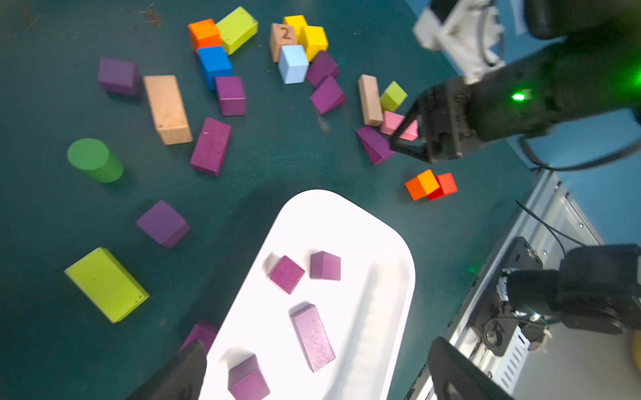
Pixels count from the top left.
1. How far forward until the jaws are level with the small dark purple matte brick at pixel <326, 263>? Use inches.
5.6 inches.
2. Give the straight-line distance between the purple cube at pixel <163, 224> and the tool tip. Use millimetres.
187 millimetres.
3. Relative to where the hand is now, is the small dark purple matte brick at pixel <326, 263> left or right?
Right.
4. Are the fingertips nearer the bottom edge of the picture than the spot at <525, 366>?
No.
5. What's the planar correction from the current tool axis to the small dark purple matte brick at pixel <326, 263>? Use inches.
Right by 0.4 inches and down by 2.9 inches.
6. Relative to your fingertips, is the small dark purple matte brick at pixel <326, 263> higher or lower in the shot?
Higher.
